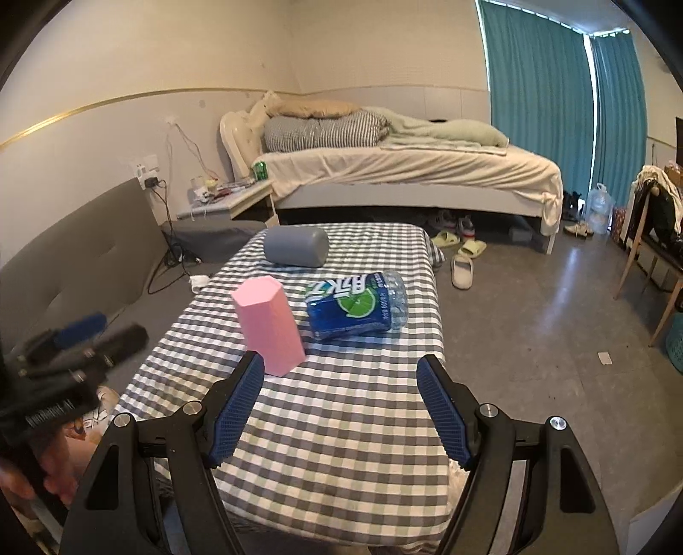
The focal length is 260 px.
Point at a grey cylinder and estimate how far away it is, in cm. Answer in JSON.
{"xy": [296, 245], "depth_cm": 43.3}
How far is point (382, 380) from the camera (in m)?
0.26
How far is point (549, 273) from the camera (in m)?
1.20
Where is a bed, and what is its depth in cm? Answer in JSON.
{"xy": [405, 171], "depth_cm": 135.3}
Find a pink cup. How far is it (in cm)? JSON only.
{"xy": [269, 325], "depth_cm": 24.5}
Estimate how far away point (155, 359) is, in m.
0.30
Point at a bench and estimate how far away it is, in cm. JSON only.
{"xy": [342, 427], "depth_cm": 21.8}
